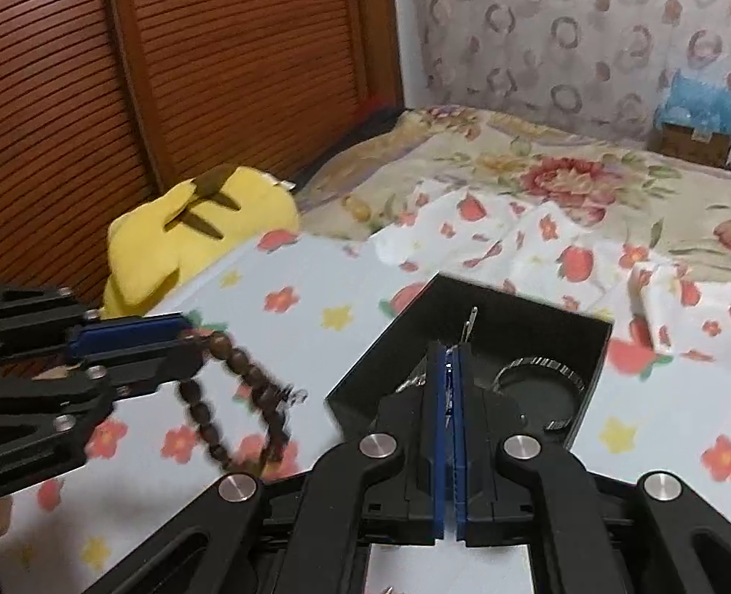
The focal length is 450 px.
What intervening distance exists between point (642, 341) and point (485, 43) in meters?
1.819

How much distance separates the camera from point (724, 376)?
0.246 m

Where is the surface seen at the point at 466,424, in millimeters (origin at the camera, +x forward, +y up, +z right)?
(89, -27, 20)

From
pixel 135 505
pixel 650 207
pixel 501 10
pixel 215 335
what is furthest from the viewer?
pixel 501 10

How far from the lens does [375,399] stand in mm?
289

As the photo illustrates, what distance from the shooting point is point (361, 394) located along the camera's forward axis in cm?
27.6

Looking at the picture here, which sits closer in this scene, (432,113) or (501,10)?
(432,113)

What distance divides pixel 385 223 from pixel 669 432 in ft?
2.640

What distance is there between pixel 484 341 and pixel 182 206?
0.596m

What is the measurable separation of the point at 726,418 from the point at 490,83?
212.0 cm

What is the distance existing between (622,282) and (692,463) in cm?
54.5

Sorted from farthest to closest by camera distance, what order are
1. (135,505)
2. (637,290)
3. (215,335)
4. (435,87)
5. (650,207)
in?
(435,87), (650,207), (637,290), (135,505), (215,335)

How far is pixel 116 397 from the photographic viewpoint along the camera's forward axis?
155 mm

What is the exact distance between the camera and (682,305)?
1.978ft

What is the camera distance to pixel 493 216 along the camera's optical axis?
36.54 inches

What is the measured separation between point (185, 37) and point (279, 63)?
0.946 ft

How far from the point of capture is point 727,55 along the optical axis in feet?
3.852

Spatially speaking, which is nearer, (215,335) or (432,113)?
(215,335)

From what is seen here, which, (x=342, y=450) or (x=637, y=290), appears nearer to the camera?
(x=342, y=450)

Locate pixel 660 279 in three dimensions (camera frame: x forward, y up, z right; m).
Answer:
(0.594, 0.018, 0.459)

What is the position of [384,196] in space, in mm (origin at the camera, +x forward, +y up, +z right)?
(1035, 234, 43)

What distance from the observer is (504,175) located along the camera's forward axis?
1115 mm

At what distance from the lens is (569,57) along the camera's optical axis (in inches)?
64.59
